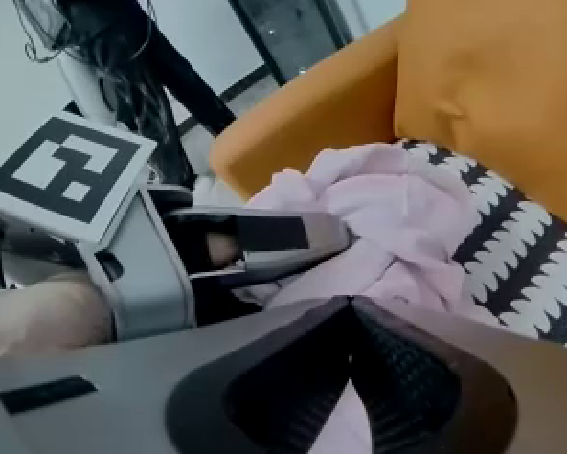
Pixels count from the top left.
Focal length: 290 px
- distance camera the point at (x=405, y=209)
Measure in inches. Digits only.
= 6.9
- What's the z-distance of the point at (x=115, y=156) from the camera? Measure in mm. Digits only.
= 130
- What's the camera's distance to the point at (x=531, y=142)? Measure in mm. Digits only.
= 209
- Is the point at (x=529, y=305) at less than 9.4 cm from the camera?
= no
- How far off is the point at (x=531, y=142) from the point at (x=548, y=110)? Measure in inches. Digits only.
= 1.6
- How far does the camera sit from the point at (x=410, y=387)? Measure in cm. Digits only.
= 8.0
